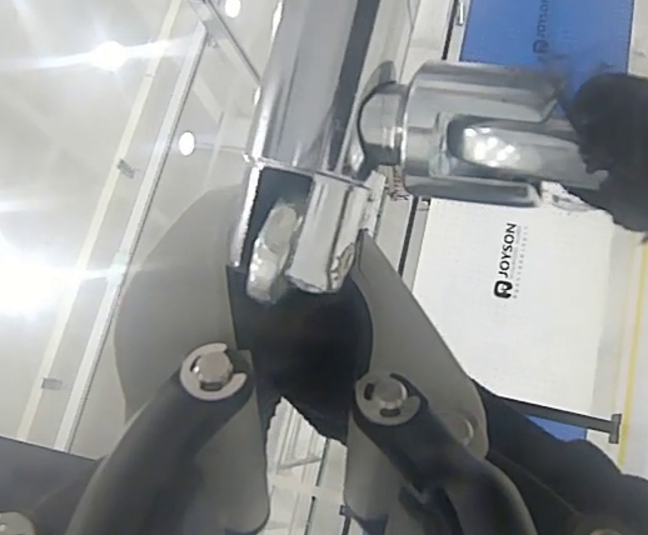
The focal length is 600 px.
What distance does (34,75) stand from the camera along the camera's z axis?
3.739 metres

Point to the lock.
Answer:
(330,73)

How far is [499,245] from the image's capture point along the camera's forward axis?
319.8 centimetres

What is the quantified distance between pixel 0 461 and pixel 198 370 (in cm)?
350.0

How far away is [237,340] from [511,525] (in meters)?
0.052

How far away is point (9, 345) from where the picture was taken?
4014 millimetres

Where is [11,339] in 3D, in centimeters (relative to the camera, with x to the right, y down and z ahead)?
(-213.4, 49.3, 402.0)

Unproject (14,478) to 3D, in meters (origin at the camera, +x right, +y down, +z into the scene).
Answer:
(-1.570, 1.070, 2.986)

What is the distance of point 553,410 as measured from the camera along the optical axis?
301.1cm

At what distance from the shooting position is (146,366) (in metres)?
0.100

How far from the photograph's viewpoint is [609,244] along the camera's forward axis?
3.136 m

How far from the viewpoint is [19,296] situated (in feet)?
13.110

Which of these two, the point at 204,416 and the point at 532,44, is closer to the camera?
the point at 204,416

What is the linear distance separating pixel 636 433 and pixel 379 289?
2.990 meters

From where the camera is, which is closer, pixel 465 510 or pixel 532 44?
pixel 465 510

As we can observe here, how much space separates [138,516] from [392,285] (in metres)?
0.061

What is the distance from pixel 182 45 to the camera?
437.5 centimetres
